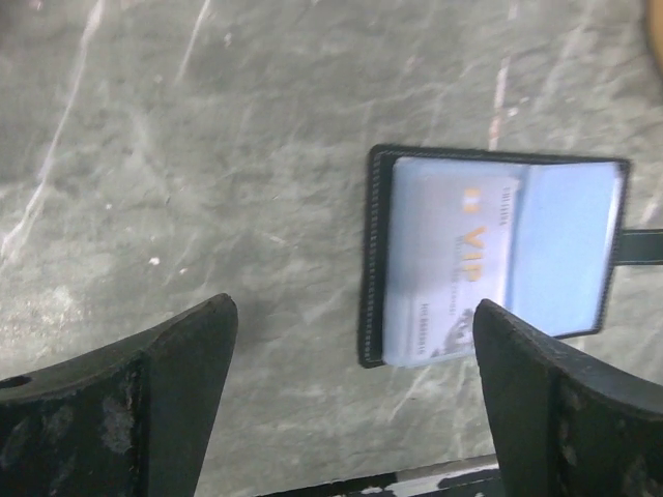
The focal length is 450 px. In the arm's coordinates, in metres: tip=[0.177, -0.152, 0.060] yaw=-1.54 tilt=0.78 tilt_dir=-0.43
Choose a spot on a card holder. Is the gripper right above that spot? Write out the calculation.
Card holder: at (493, 227)
Going straight down, the gripper lands at: (309, 266)
Error right in the image: about 0.087 m
Error up in the image: about 0.015 m
Image right, in the arm's axes = (cos(yaw), sin(yaw)) = (cos(-1.54), sin(-1.54)) = (0.031, -1.000)
Image up, in the arm's axes = (-sin(yaw), cos(yaw)) = (1.000, 0.031)
Move = error right * image right + error up * image up = 0.087 * (0.031, -1.000) + 0.015 * (1.000, 0.031) = (0.018, -0.087) m
New position = tip + move = (0.177, -0.152) + (0.018, -0.087) = (0.195, -0.239) m
Distance to move = sqrt(0.018^2 + (-0.087)^2) = 0.089 m
Lined up (within 0.02 m)? 0.089 >= 0.02, so no
